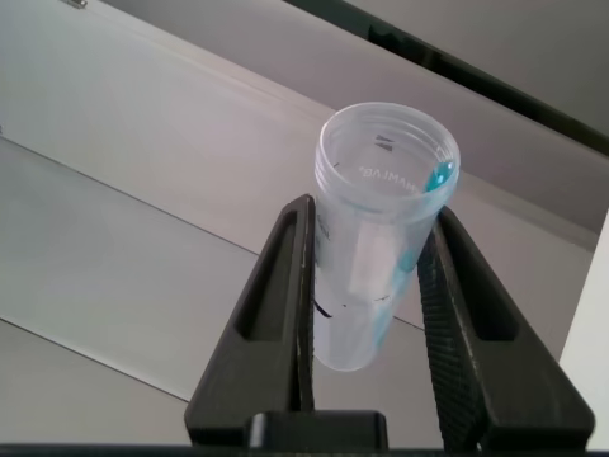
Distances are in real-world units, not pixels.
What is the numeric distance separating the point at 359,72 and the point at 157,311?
2.564ft

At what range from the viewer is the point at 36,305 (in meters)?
1.048

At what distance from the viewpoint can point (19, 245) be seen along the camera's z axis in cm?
106.5

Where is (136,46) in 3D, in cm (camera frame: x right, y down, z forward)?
(-34.1, -37.1, 84.7)

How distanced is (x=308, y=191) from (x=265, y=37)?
0.415 meters

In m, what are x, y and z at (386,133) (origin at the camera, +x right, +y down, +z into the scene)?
(0.022, -0.025, 0.109)

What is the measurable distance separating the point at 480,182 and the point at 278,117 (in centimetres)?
44.1

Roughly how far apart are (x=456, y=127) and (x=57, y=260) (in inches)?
41.71

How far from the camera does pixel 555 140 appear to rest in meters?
0.977

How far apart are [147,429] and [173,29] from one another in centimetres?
99.4

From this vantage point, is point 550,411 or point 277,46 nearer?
point 550,411

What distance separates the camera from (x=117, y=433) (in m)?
0.991

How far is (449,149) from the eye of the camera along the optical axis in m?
0.102

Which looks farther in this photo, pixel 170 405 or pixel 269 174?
pixel 170 405

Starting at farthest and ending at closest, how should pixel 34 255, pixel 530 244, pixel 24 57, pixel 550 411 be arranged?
pixel 34 255 > pixel 24 57 > pixel 530 244 > pixel 550 411

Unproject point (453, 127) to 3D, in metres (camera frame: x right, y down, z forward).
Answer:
(0.375, -0.253, 1.011)

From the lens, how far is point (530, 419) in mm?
62

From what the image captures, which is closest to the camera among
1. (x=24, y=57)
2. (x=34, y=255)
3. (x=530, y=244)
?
(x=530, y=244)

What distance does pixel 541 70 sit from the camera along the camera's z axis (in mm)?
1337

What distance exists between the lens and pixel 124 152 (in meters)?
1.008

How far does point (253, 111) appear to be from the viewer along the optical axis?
2.811 ft

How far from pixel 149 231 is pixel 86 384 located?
39.7cm
